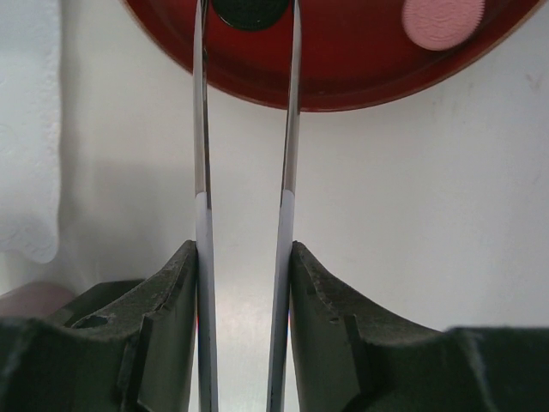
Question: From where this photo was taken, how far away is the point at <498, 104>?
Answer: ~24.8 centimeters

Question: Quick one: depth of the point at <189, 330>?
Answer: ~10.1 centimeters

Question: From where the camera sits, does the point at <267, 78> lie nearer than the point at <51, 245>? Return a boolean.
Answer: true

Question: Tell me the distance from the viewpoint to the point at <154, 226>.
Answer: ~29.3 centimeters

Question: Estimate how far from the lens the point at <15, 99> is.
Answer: ~27.7 centimeters

